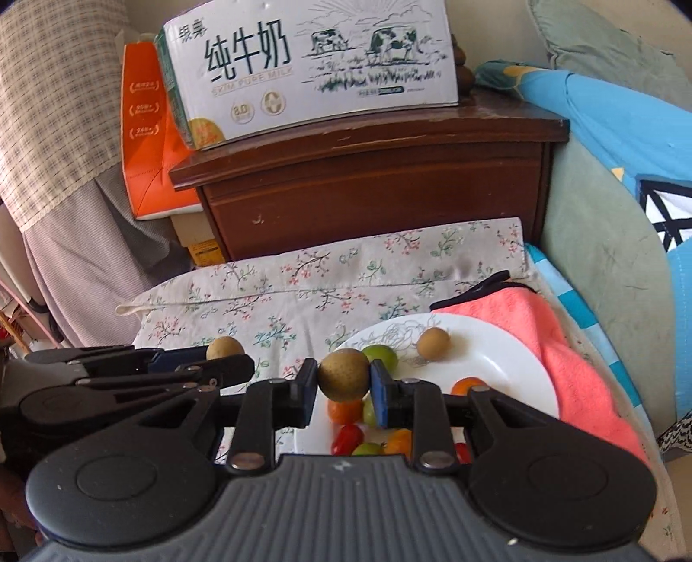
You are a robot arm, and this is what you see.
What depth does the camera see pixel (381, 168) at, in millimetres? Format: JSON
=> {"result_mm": 341}
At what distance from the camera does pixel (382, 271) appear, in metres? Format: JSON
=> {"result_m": 0.372}
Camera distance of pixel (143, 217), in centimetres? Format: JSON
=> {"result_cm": 47.9}
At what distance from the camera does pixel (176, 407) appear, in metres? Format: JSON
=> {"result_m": 0.076}
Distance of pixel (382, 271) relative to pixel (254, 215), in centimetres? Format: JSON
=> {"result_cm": 17.3}
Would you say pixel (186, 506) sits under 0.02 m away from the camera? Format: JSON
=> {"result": false}
